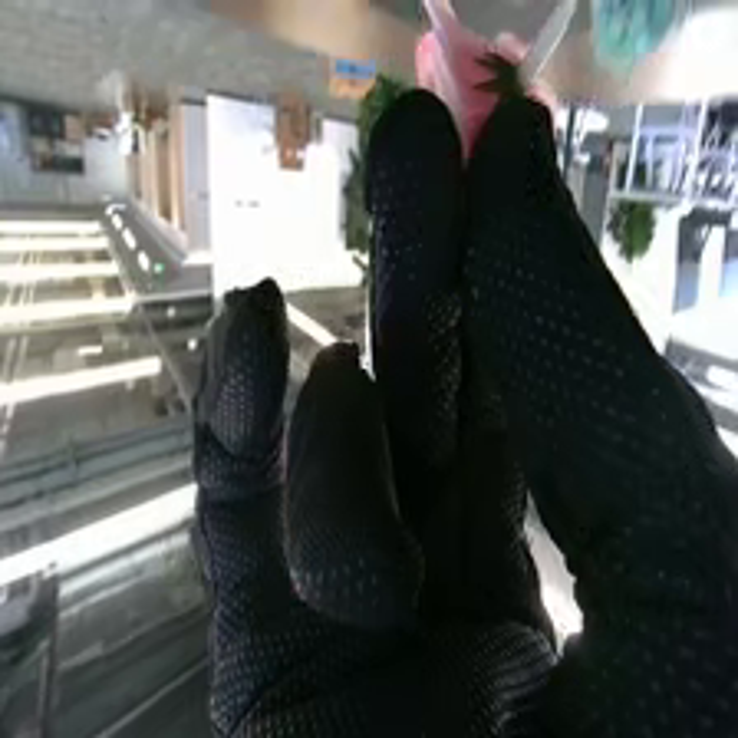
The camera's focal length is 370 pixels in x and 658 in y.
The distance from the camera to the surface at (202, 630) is 282.7 cm.
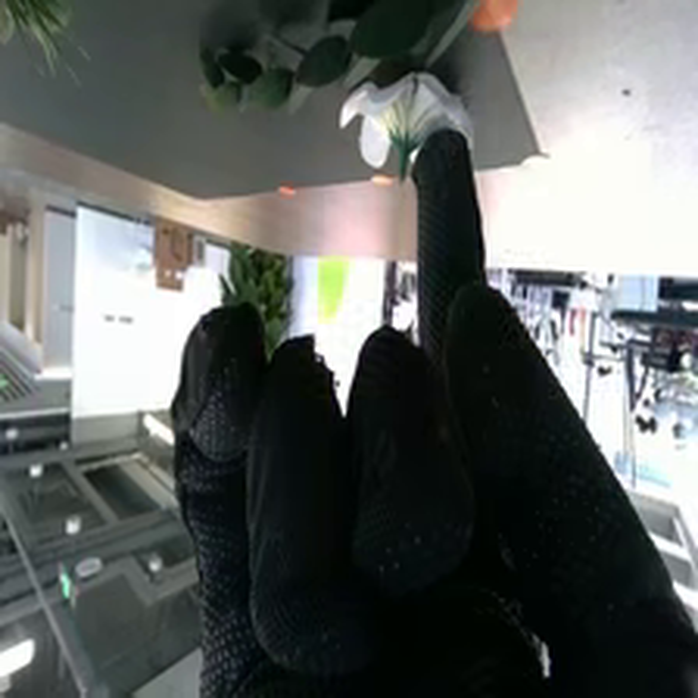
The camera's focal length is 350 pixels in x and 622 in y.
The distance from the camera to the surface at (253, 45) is 13.4 cm.
